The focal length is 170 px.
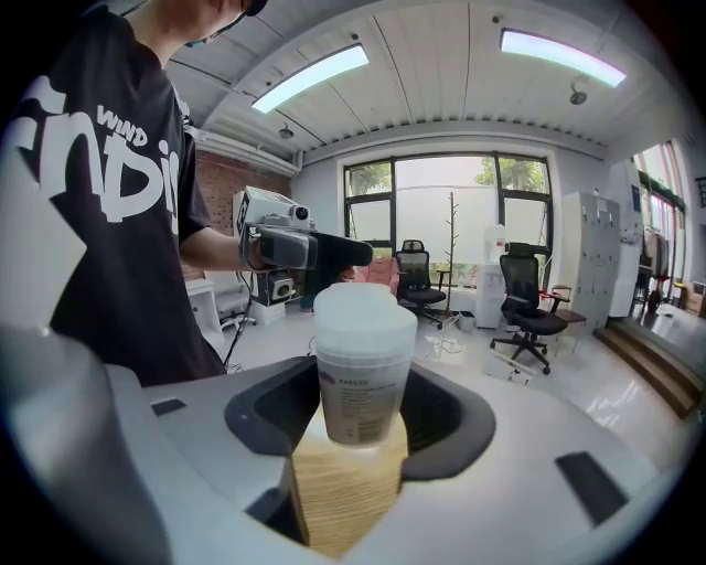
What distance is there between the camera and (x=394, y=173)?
2589mm

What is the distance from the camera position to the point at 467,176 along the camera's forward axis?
2.140 metres

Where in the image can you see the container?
(362, 381)

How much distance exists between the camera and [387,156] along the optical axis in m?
2.520

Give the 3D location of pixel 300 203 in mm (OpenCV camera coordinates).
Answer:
(-1182, -1499, 3138)

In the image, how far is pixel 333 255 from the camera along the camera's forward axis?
0.625 ft

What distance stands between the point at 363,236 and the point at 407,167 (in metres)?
1.485

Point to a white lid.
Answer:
(364, 315)

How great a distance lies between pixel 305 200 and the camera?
121.42 inches

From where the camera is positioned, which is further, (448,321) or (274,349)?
(448,321)

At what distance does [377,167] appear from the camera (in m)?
2.726

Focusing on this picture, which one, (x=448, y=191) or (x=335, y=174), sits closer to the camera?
(x=448, y=191)

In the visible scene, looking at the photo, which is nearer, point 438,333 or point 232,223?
point 438,333

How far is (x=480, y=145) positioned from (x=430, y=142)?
77.8 centimetres

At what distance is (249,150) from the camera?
73.67 inches

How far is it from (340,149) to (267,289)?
126.83 inches

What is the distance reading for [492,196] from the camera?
6.659 ft

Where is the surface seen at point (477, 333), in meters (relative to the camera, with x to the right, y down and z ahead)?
(1.482, 0.714, 1.755)

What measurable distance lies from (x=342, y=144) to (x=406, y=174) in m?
1.251
